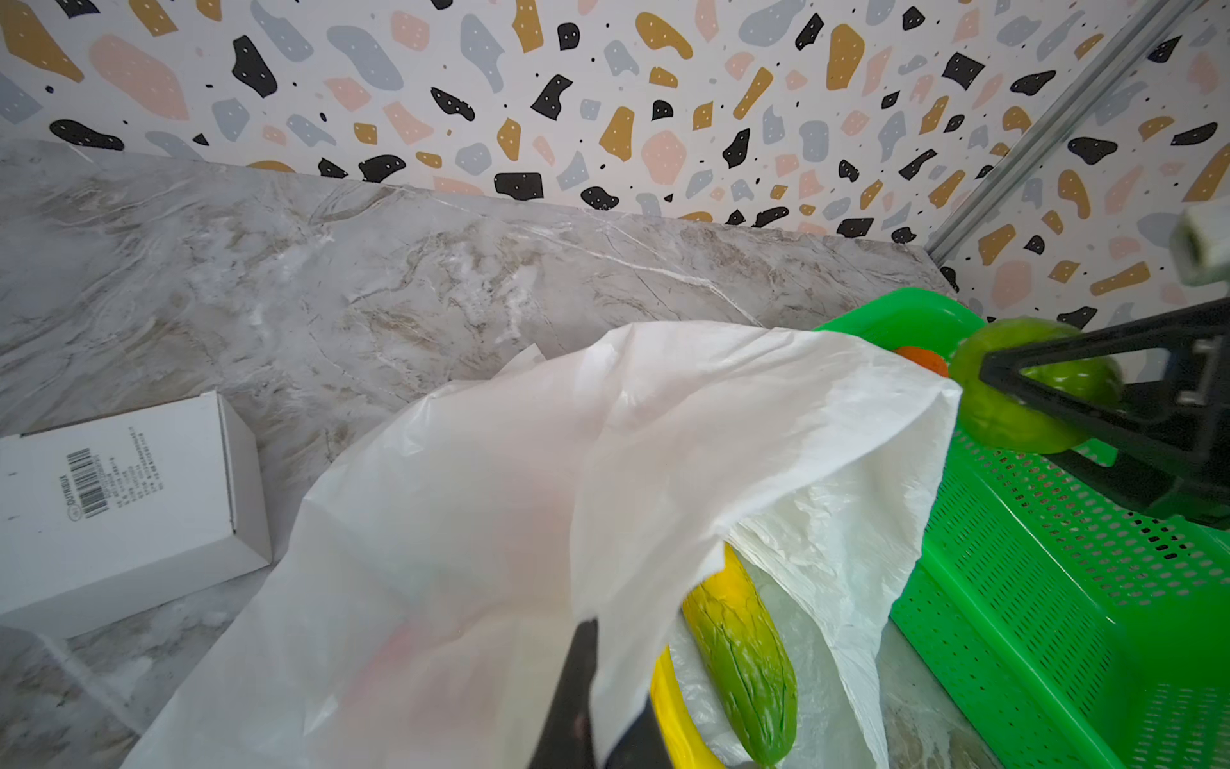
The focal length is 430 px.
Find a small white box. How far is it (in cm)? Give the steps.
Location: (134, 521)
Opposite edges: (102, 417), (144, 609)
Apparent size = √((144 - 102)² + (609 - 417)²) = 197 px
Actual size ≈ 10.0 cm
Distance from the camera = focal length × actual size / apparent size = 430 × 10.0 / 197 = 21.8 cm
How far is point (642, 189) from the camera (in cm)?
54.7
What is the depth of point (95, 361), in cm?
30.1
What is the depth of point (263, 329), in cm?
34.2
